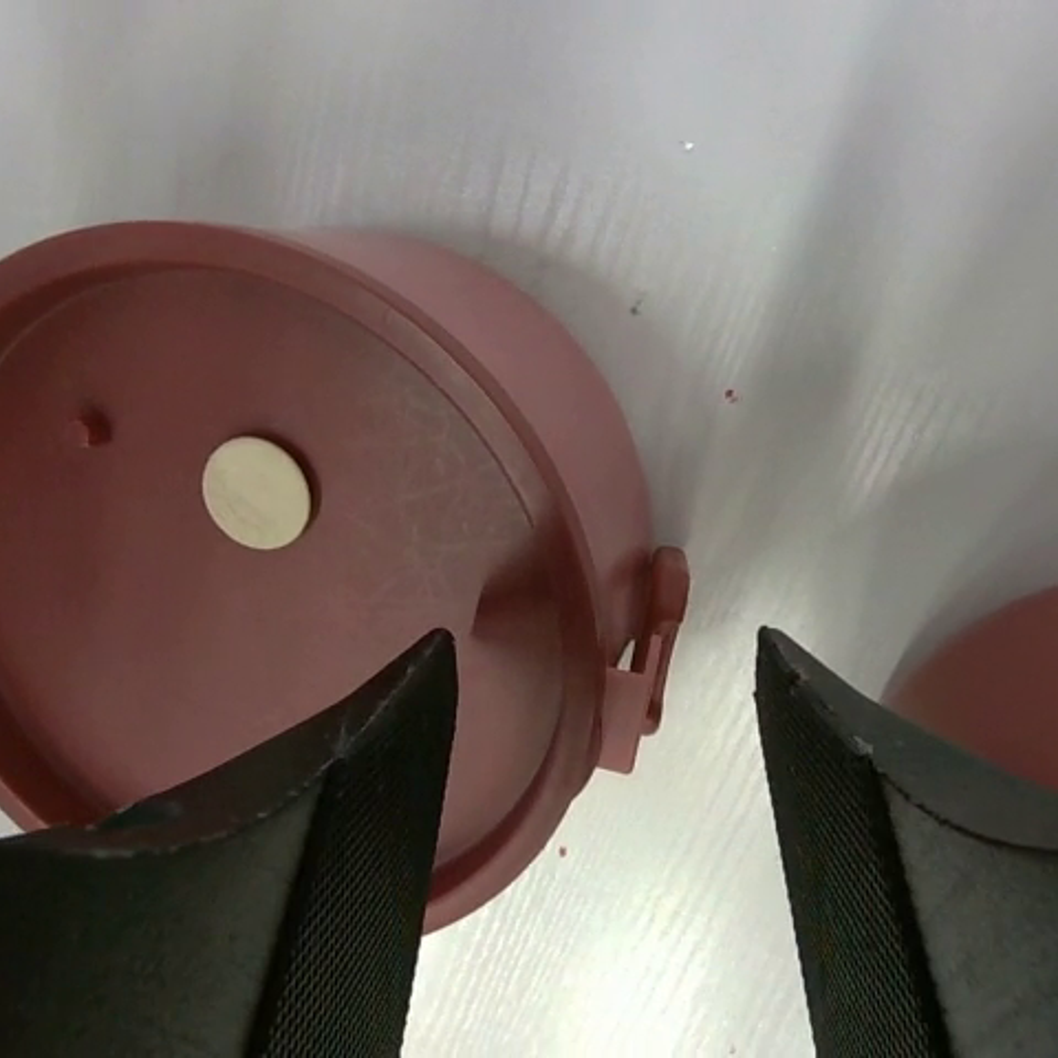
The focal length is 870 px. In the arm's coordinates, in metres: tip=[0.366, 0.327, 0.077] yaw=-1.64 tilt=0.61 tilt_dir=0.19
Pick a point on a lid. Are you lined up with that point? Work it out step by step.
Lid: at (243, 552)
Spot straight below the gripper: (602, 651)
Gap right in the image ≈ -0.069 m
Gap up in the image ≈ 0.013 m
Image right, in the arm's axes = (cos(yaw), sin(yaw)) = (cos(-1.64), sin(-1.64)) = (-0.069, -0.998)
Image up, in the arm's axes = (-sin(yaw), cos(yaw)) = (0.998, -0.069)
Move = gap right × image right + gap up × image up = -0.069 × (-0.069, -0.998) + 0.013 × (0.998, -0.069) = (0.018, 0.068) m
Target = tip + move = (0.366, 0.327) + (0.018, 0.068) = (0.384, 0.395) m
Length of the move = √(0.018² + 0.068²) = 0.070 m
Lined up (within 0.02 m)? 0.070 ≥ 0.02, so no
